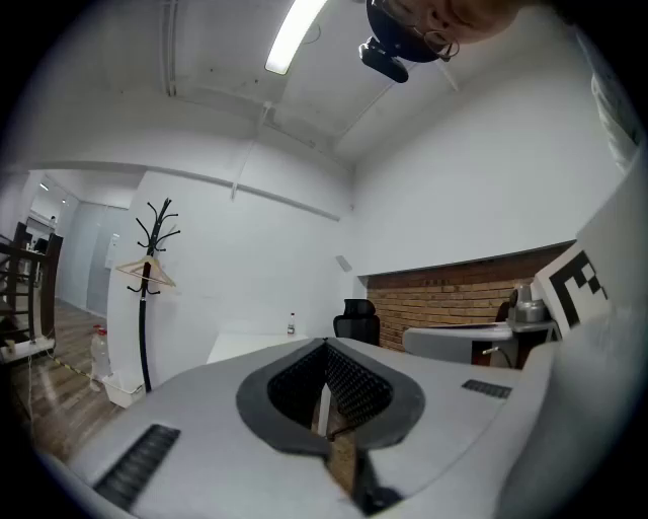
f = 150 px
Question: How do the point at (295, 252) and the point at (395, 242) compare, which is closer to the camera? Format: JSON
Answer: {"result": "point at (395, 242)"}

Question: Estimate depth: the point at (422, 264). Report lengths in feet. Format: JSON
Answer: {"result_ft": 3.7}

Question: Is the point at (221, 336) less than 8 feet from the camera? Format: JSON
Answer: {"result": true}

